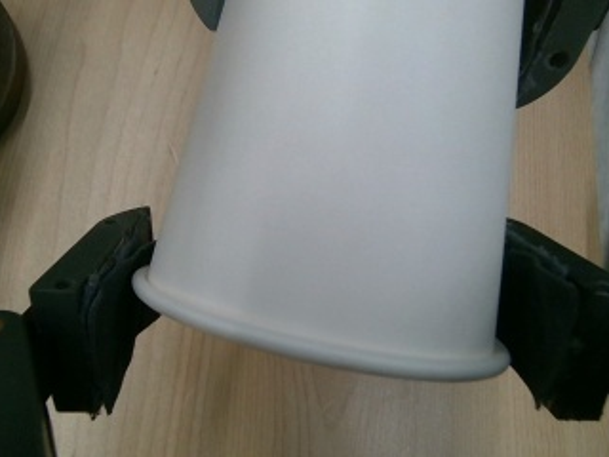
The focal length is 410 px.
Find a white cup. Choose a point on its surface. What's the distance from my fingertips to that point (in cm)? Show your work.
Where the fingertips would meet: pixel (301, 235), depth ≈ 11.2 cm
White cup: pixel (328, 259), depth ≈ 6.2 cm
Ahead = object depth − fingertip depth = 6.2 − 11.2 = -5.0 cm
Right of the fingertips ≈ 0.0 cm
Down from the fingertips ≈ 0.3 cm
Straight-line distance = √(ahead² + right² + down²) = √((-5.0)² + 0.0² + 0.3²) = 5.0 cm
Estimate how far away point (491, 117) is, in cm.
6.7
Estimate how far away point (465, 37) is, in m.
0.064
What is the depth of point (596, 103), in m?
0.224
